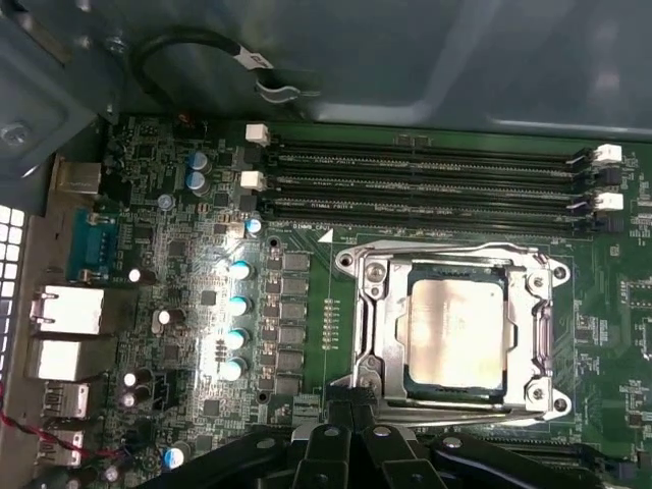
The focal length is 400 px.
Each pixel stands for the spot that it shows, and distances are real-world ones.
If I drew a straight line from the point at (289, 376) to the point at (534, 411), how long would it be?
Somewhere around 10 cm.
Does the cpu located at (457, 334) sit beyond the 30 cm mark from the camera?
No.
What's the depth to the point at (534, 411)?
Close to 17 cm.
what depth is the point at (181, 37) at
Roughly 13 cm from the viewpoint.
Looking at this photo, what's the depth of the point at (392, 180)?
The camera is 18 cm from the point at (392, 180).
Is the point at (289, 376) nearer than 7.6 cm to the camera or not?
No.
